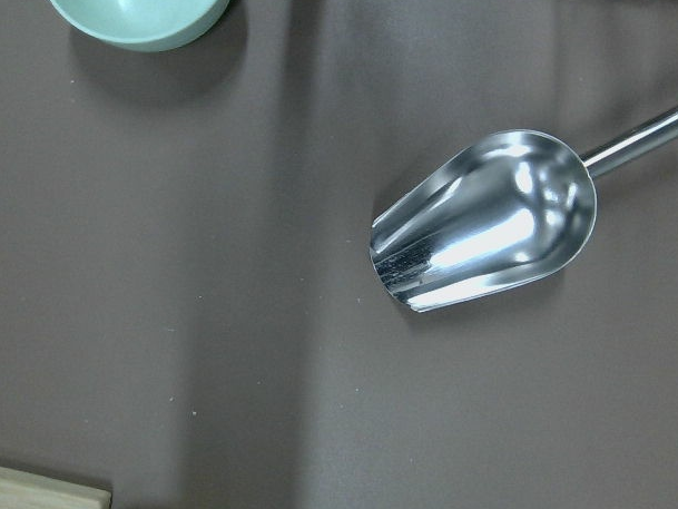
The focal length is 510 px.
What's the length of the vector from the spot at pixel (94, 162) to the spot at pixel (153, 436)? Give it in mm.
=> About 205 mm
How far apart, point to point, are the spot at pixel (509, 94) and the spot at pixel (577, 263)? Give it in mm.
=> About 130 mm
What's the range from the camera to the spot at pixel (153, 436)? Give it in mm.
=> About 371 mm
Camera-to-spot at pixel (416, 438) range? Give it in mm.
=> About 362 mm
What's the depth to the spot at pixel (577, 263)? Give it in mm.
=> About 362 mm
How far is the spot at pixel (214, 74) from where the picture was taken? Give it in mm.
=> About 380 mm
Is the spot at pixel (658, 492) nearer than 200 mm to the camera or not? (yes/no)
=> No
